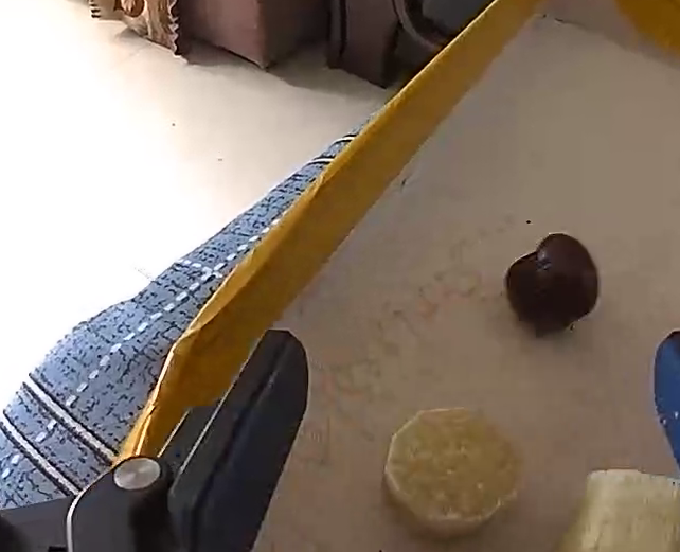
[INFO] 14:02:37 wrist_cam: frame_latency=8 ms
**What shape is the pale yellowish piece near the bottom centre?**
Roughly round, like a thick disc

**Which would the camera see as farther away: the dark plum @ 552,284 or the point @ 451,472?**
The dark plum, it's more distant.

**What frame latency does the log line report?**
8 ms

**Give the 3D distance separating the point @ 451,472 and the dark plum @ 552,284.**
It comes to 7.0 centimeters.

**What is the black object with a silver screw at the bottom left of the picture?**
It is part of the gripper, including one of its fingers.

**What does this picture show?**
A gripper reaches over a pale surface with a yellow raised edge, where a dark shiny round item and some pale yellowish pieces lie, with patterned blue fabric to the left.

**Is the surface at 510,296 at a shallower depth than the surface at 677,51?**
yes

